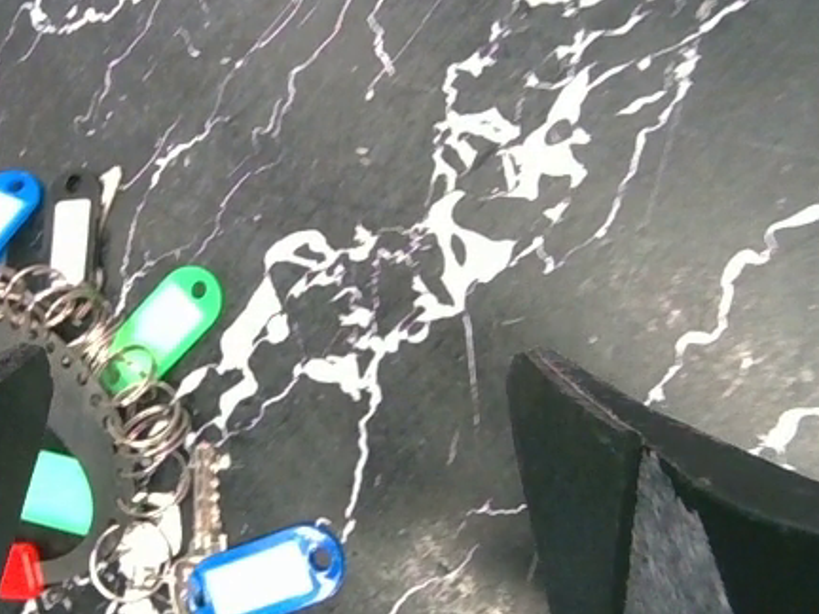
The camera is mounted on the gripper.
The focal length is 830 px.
Looking at this frame, how far are the fingertips from the blue tag at (273, 575)? Give it in centimetres. 10.9
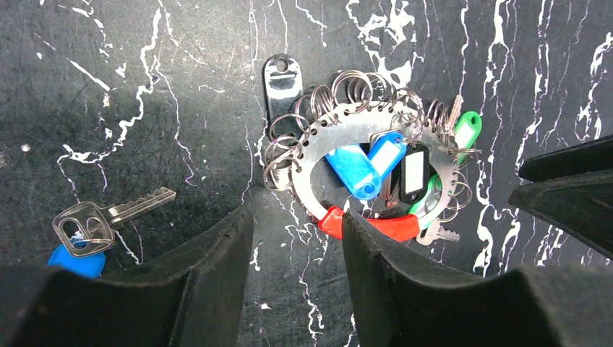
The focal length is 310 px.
Looking at this frame, how far are the fingertips from the blue key at (348, 159)? Give it in centimetres. 5.9
